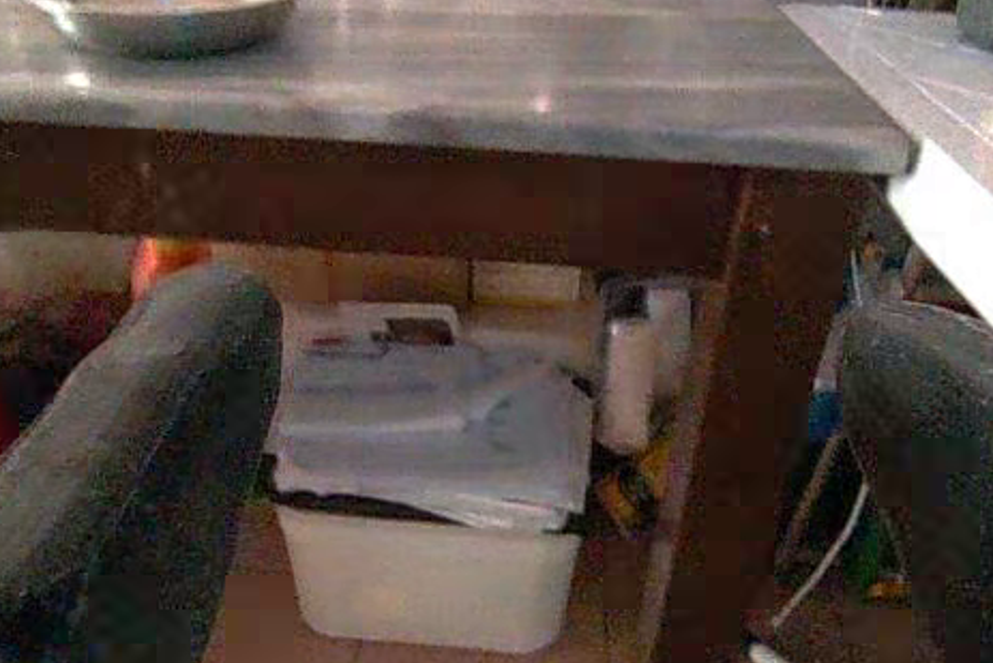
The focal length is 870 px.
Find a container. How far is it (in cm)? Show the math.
Position in the image: (421, 582)
Edges: (293, 569), (566, 596)
Apparent size = √((566 - 293)² + (596 - 569)²) = 274 px
True size ≈ 29.9 cm
Depth = focal length × true size / apparent size = 870 × 29.9 / 274 = 94.9 cm
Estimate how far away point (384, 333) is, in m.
1.004
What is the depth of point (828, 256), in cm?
44.4
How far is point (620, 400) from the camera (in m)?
0.970
